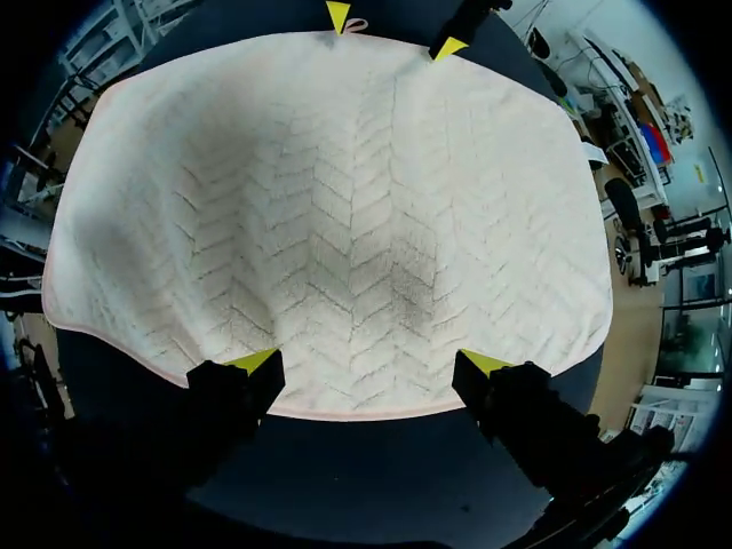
nearer to lens (pixel x=504, y=162 / pixel x=440, y=300) - pixel x=440, y=300
lens-to-pixel x=390, y=170 distance - 6.2 in
pixel x=447, y=443 distance from viewpoint - 5.6 in
est. distance pixel x=276, y=190 to pixel x=504, y=162 - 7.6 in
depth reading for pixel x=181, y=302 - 4.8 in
viewer distance to pixel x=276, y=190 - 5.7 in
range to pixel x=247, y=216 - 5.4 in
